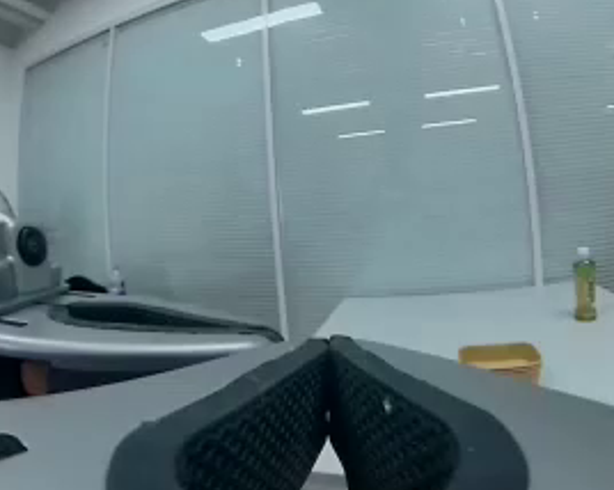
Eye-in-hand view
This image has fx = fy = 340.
Let me know the depth of the spot at pixel (399, 218). Measure in m. Number only.
1.42
Is the spot at pixel (603, 161) less than 2 m out from the lens? Reply YES or NO.
YES
What is the Euclidean distance between the spot at pixel (532, 298) and the spot at pixel (441, 56)? Measure in m. Number only.
1.05
If I'm looking through this camera, how far away is the spot at pixel (99, 131)? Measure in m. Number only.
1.92
Is it more than 1 m from the camera to the spot at pixel (441, 56)? Reply YES or NO.
YES
